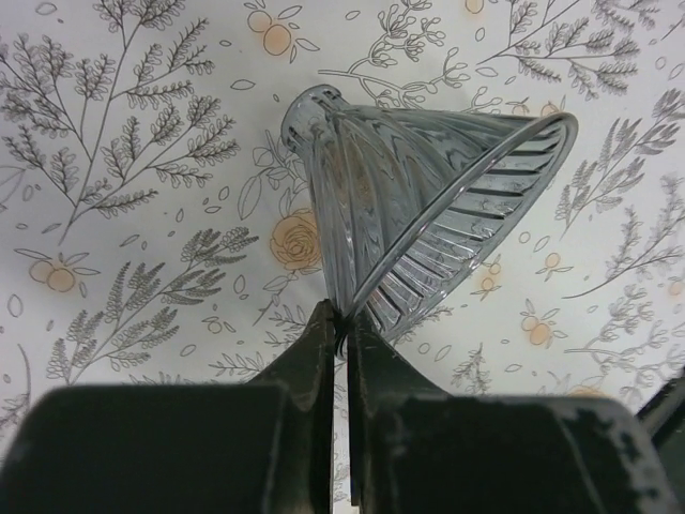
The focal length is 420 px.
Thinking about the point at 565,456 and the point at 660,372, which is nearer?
the point at 565,456

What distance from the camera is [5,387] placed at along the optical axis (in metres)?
0.18

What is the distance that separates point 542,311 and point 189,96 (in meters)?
0.21

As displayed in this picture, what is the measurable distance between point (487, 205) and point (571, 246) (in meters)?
0.10

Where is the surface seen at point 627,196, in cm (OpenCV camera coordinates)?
(15.5, -3.4, 23.0)

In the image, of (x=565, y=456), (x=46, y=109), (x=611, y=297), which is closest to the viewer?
(x=565, y=456)

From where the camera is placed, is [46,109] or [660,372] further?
[660,372]

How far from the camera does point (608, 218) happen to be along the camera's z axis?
0.23 m

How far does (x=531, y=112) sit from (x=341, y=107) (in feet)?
0.33

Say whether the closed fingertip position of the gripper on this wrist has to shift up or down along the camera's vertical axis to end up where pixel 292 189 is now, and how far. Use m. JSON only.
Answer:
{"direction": "up", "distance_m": 0.051}

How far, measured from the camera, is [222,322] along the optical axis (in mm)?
196

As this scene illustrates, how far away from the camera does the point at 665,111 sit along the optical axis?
226mm

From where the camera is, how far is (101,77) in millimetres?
168

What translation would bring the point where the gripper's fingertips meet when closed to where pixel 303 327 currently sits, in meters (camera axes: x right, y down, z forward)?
(-0.020, 0.014, 0.056)

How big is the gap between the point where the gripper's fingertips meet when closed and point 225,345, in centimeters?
7.8

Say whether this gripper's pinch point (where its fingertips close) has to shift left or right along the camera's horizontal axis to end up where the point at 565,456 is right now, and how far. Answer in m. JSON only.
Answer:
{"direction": "right", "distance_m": 0.018}

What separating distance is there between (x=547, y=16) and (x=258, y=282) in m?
0.19

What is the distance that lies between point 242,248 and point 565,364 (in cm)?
19.4

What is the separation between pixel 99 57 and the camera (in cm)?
16.6

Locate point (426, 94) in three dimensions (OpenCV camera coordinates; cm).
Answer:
(3.7, -7.7, 19.7)

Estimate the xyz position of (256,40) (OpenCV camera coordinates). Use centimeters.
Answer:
(-3.9, -9.3, 17.7)

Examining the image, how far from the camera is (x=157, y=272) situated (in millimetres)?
186

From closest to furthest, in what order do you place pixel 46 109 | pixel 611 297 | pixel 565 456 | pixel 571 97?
pixel 565 456 → pixel 46 109 → pixel 571 97 → pixel 611 297

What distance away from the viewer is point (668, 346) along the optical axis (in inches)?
10.10

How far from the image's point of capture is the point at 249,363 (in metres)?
0.20

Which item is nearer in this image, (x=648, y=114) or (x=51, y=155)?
(x=51, y=155)

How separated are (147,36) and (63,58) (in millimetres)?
33
